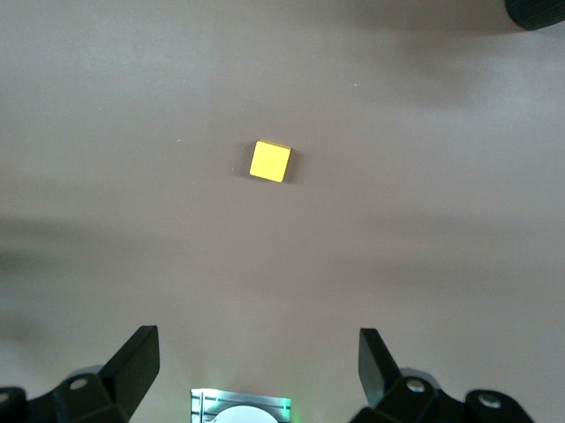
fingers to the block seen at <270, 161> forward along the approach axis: 14 inches
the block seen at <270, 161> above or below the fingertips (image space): above
